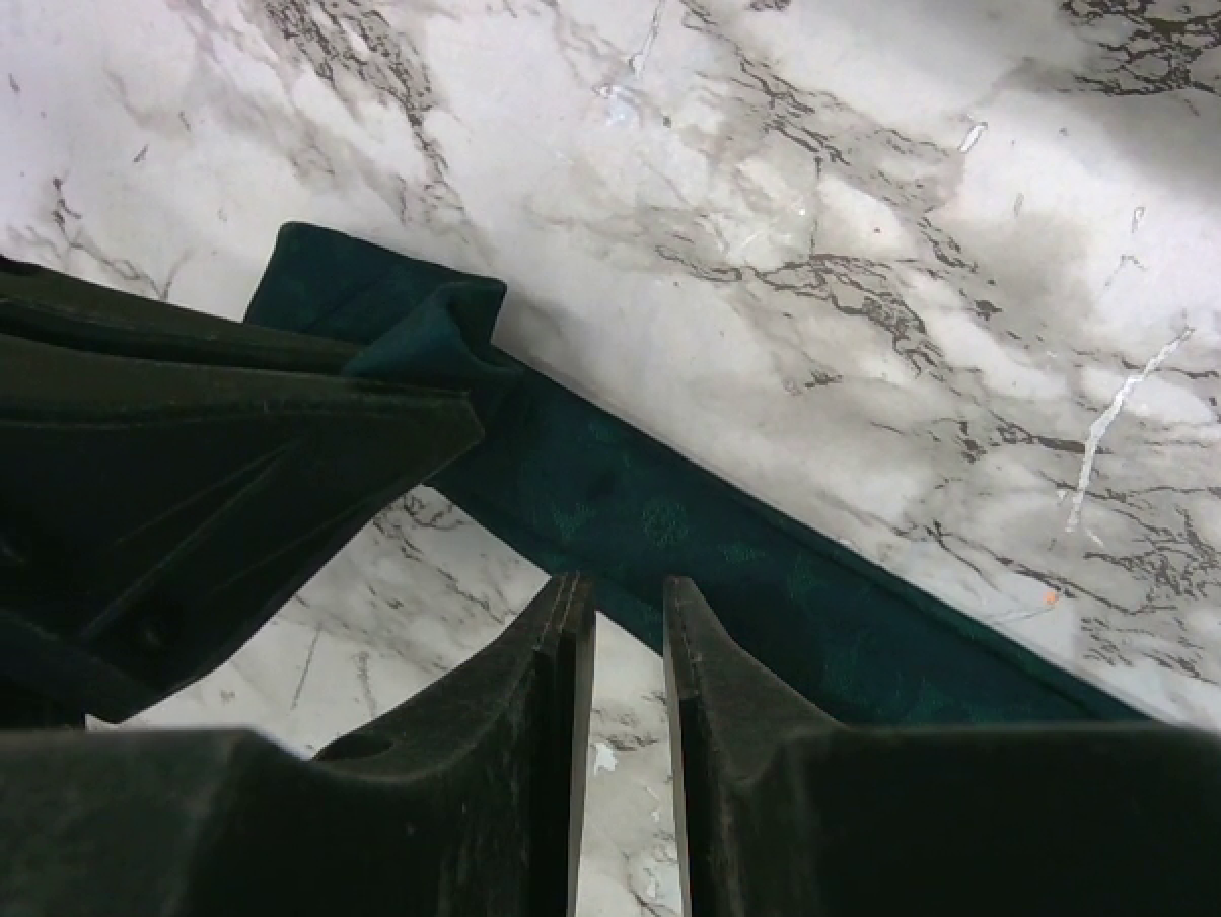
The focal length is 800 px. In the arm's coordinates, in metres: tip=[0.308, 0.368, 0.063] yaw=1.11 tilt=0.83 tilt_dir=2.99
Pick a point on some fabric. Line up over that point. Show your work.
Fabric: at (575, 487)
Where the gripper would land: (685, 561)
Error right in the picture ≈ -0.027 m
Error up in the picture ≈ 0.017 m
Picture right, in the arm's axes = (cos(yaw), sin(yaw)) = (cos(1.11), sin(1.11)) = (0.445, 0.896)
Picture up, in the arm's axes = (-sin(yaw), cos(yaw)) = (-0.896, 0.445)
Move = error right × picture right + error up × picture up = -0.027 × (0.445, 0.896) + 0.017 × (-0.896, 0.445) = (-0.027, -0.017) m
Target = tip + move = (0.308, 0.368) + (-0.027, -0.017) = (0.281, 0.351) m
Length of the move = √((-0.027)² + (-0.017)²) = 0.032 m
Lined up before moving (within 0.02 m)? 0.032 ≥ 0.02, so no
